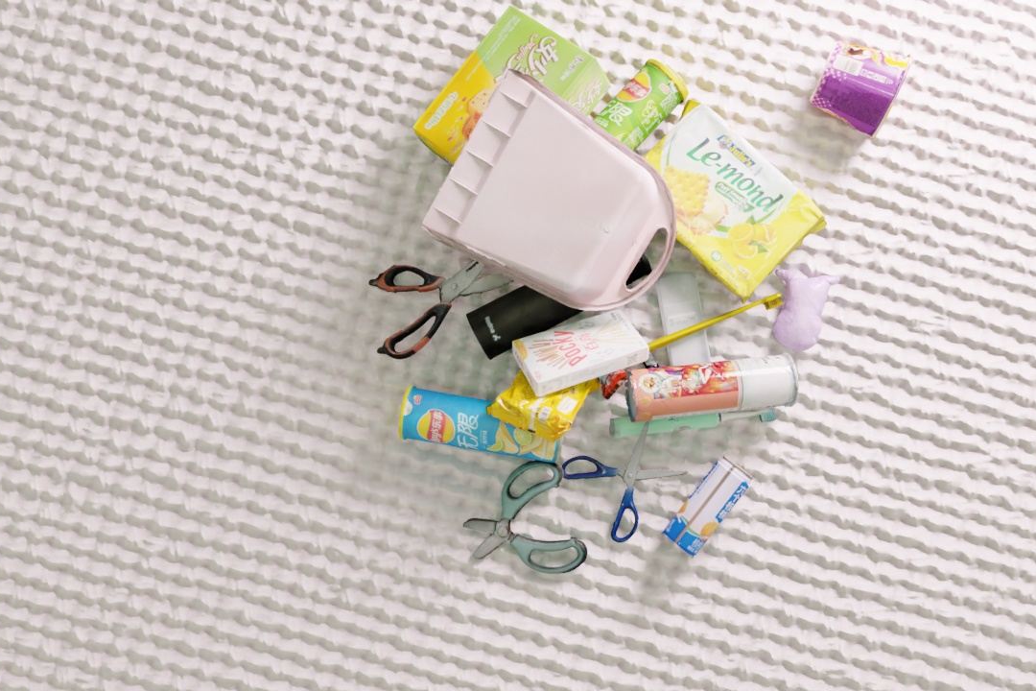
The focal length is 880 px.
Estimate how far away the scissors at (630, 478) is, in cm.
116.6
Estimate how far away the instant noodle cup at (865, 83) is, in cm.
114.0
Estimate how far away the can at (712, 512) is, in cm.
115.9
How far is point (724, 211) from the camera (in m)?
1.118
